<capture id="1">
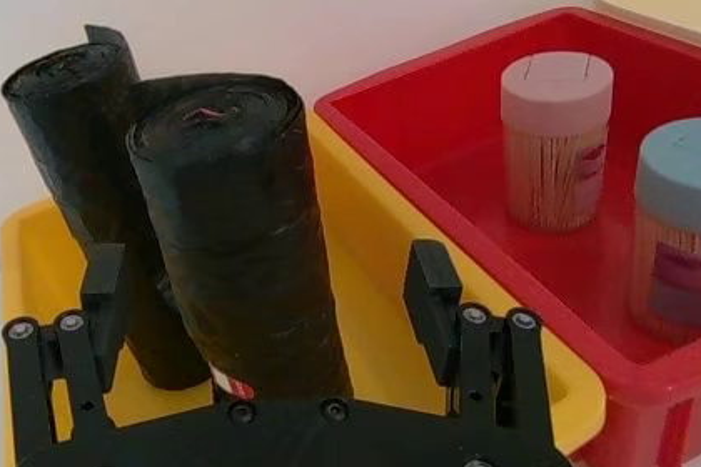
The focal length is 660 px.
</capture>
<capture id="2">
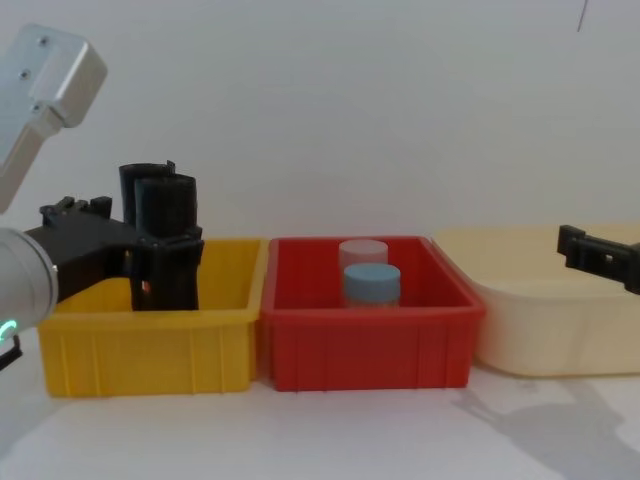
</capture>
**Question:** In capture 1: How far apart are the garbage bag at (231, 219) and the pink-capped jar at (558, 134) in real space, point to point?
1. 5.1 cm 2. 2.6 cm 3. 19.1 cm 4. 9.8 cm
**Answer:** 3

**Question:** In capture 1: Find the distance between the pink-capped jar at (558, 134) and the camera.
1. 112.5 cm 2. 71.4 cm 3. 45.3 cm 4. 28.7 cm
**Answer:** 4

